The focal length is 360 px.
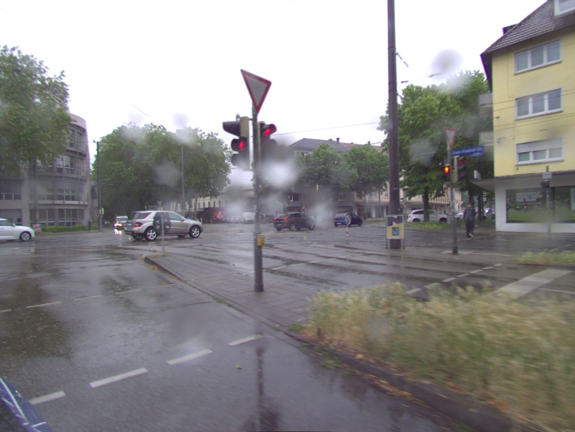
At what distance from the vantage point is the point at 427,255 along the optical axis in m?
11.6

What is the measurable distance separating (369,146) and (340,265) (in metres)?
67.6

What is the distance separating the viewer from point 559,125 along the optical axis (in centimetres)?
2033

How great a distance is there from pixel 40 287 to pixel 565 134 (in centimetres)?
2519

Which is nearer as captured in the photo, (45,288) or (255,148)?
(255,148)

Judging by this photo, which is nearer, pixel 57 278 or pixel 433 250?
pixel 57 278

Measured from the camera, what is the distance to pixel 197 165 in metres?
67.2

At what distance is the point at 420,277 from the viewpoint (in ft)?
26.5

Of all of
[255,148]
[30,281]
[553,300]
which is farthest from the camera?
[553,300]

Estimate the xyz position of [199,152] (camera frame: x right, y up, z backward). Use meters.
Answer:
(-16.25, 11.51, -67.18)

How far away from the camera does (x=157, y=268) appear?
10.0 m

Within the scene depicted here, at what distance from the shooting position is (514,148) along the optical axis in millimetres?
22120

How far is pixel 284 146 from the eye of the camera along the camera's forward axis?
6308 cm

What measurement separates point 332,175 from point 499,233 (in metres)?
44.4

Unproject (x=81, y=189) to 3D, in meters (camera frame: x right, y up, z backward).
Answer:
(-33.63, 4.19, -59.23)

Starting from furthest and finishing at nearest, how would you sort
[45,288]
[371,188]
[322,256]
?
1. [371,188]
2. [322,256]
3. [45,288]

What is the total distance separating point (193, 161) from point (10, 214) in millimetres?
28791

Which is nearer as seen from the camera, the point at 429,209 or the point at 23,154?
the point at 429,209

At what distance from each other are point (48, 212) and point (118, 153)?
30.1 m

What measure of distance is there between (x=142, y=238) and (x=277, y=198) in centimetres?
4500

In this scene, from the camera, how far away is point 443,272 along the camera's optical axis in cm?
837

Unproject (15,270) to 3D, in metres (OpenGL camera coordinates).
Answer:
(-7.73, -1.50, -10.33)

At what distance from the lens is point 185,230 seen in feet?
74.5
